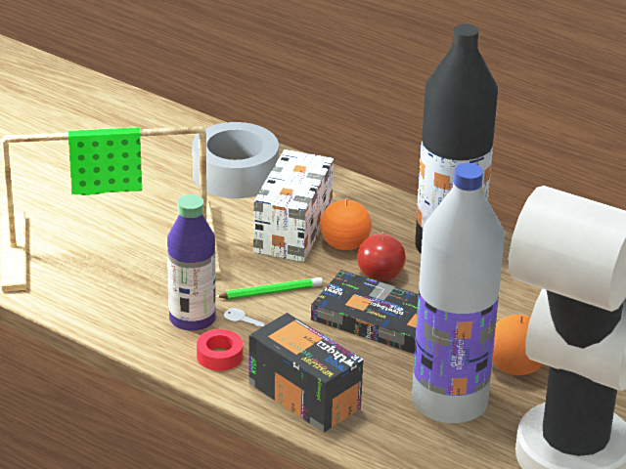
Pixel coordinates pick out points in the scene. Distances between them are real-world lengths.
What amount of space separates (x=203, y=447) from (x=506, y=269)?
0.969 meters

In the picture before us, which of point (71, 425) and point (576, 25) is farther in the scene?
point (576, 25)

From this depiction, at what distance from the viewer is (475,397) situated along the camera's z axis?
2121mm

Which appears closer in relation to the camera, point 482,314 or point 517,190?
point 482,314

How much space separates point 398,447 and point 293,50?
232.1 centimetres

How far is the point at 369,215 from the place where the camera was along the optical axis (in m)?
2.393

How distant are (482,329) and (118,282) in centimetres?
50.6

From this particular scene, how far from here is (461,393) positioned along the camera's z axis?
2.109 metres

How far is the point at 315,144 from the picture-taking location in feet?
13.089

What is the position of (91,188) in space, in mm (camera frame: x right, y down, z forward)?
(-272, -57, 2326)

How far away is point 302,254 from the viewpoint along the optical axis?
2.375m

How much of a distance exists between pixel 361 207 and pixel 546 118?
5.838 feet

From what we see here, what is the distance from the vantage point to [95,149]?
230.0 cm

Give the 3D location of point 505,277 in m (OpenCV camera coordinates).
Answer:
(0.240, 0.054, 2.365)

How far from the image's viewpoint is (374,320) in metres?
2.244

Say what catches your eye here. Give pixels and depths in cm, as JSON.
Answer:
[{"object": "box", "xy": [369, 310], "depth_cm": 226.1}]

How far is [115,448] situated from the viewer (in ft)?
10.442
